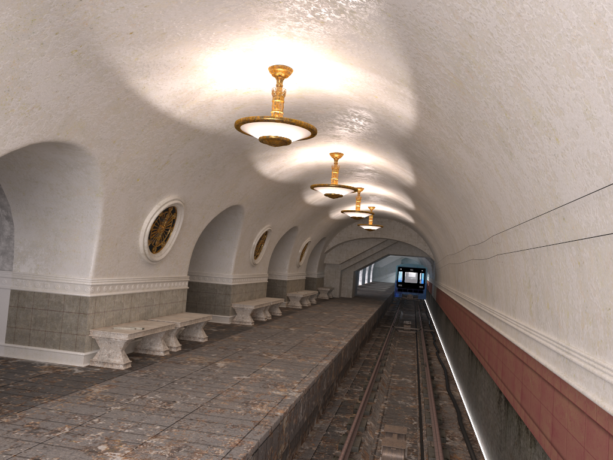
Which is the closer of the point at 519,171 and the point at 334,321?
the point at 519,171

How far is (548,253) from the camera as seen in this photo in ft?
13.8

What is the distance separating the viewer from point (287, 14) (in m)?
4.99

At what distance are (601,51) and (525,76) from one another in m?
0.91

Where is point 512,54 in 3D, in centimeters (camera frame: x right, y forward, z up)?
(121, 313, 103)

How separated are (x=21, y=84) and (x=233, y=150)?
4.54m

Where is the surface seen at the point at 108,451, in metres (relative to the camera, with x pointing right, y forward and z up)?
(-1.64, 4.41, -1.84)

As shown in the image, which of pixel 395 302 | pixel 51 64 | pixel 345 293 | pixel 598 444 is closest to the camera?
pixel 598 444

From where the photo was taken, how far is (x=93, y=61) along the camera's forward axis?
529 centimetres

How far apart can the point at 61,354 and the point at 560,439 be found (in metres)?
6.44

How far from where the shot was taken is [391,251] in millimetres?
27490

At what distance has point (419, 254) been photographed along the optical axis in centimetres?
2719

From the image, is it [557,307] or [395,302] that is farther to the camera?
[395,302]

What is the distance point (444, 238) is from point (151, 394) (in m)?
9.78

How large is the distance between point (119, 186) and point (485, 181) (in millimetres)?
4880

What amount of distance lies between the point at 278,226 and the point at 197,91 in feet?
30.6

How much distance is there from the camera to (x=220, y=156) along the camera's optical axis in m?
9.25

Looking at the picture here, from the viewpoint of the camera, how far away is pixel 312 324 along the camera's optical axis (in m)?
14.5

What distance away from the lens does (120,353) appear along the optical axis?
24.6 ft

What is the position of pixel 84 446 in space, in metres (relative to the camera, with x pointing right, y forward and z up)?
(-1.87, 4.48, -1.83)

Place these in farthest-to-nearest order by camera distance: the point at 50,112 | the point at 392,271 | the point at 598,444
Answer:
the point at 392,271 → the point at 50,112 → the point at 598,444

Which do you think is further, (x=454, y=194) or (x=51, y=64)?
(x=454, y=194)

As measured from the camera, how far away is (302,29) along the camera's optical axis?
5.24 m
